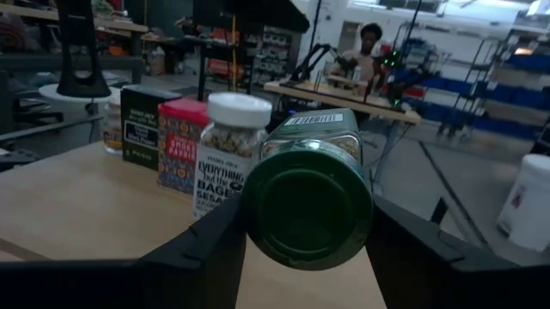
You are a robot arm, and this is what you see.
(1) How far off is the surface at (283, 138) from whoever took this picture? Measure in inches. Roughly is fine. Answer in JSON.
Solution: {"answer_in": 4}
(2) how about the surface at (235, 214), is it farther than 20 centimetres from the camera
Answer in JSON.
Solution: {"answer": false}
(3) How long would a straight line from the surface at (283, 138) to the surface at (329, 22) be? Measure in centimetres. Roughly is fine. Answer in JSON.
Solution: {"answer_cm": 522}
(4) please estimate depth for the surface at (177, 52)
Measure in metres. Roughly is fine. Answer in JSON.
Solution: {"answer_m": 5.07}
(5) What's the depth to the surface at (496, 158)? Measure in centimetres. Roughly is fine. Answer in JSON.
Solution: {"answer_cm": 411}
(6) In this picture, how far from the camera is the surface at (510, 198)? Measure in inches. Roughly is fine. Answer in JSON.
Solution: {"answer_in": 87}
